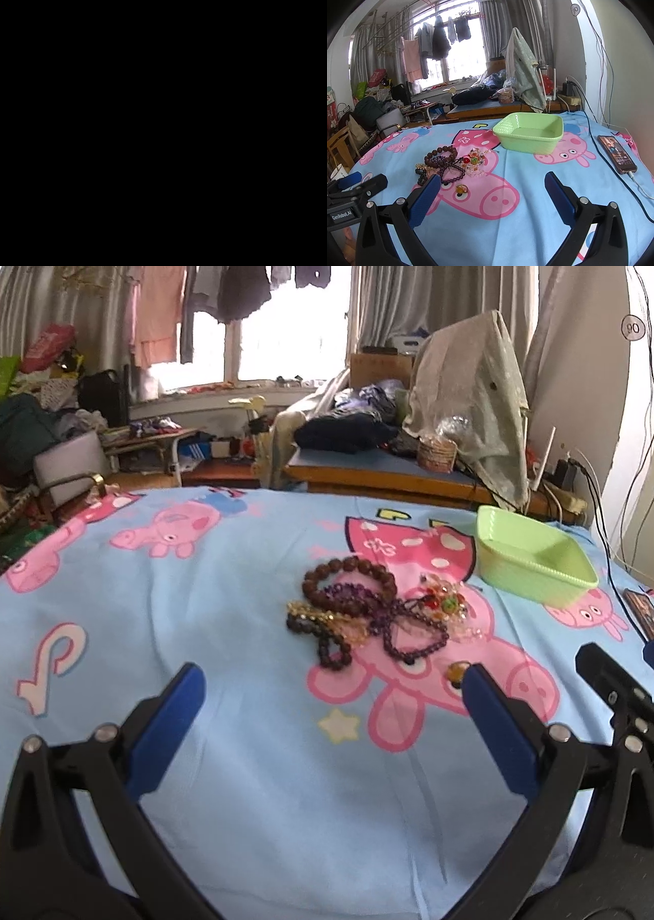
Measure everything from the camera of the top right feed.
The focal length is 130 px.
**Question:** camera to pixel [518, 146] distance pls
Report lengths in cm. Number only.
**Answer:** 28.8

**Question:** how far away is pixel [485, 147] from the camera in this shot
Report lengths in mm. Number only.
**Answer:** 338

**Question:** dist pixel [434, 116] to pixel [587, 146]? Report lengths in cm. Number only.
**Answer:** 203.1

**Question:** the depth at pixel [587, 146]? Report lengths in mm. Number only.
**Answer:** 265

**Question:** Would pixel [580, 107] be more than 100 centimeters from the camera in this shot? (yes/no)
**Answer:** no

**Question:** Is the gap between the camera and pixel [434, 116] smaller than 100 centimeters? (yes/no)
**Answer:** no

